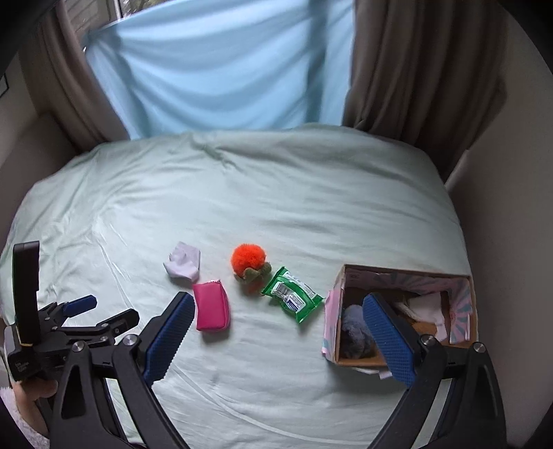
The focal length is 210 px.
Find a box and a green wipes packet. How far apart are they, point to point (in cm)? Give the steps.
Box: at (356, 281), depth: about 38.5 cm
Green wipes packet: at (296, 298), depth: about 39.5 cm
Offset across the image: about 12.0 cm
Depth offset = 39.5 - 38.5 = 1.0 cm
Distance = sqrt(offset across the image^2 + depth offset^2) = sqrt(12.0^2 + 1.0^2) = 12.0 cm
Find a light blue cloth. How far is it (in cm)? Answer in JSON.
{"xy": [179, 66], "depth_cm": 62.9}
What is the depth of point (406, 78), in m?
0.44
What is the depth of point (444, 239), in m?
0.45
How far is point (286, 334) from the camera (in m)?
0.39
